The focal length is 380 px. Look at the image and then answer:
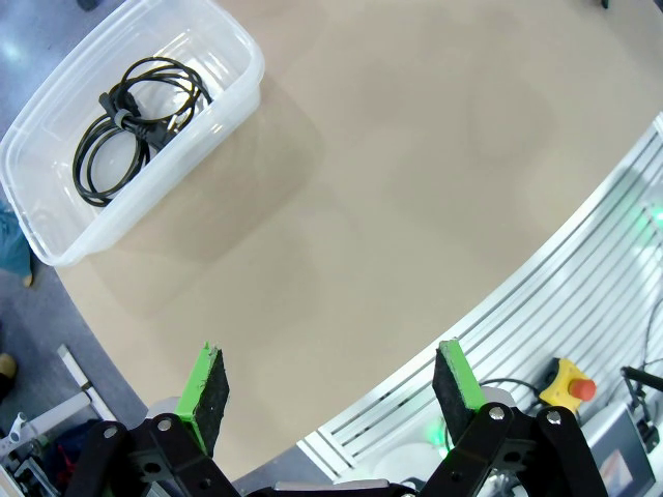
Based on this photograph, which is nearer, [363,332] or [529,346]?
[363,332]

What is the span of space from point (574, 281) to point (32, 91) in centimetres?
224.8

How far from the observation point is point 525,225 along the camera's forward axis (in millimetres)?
438

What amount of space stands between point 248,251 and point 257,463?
284mm

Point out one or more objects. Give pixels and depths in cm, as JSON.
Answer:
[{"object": "bin", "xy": [234, 97], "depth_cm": 33.3}, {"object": "red stop button", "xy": [573, 387], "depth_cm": 51.2}]

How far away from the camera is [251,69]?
0.326 meters

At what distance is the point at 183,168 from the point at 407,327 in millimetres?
328

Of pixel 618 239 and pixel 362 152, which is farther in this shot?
pixel 618 239

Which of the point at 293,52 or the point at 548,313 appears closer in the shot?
the point at 293,52

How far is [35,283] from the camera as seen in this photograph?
51.57 inches

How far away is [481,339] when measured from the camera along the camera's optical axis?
581 mm

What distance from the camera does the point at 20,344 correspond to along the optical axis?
1308 mm

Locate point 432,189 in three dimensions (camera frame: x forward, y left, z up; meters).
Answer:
(0.439, -0.122, 0.079)

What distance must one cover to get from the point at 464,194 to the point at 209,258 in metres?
0.322

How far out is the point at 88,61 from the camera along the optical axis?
349 mm

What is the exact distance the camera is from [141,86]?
17.01 inches

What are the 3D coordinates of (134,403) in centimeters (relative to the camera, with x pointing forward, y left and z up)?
(130.9, 80.8, -60.5)

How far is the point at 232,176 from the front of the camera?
1.447 feet
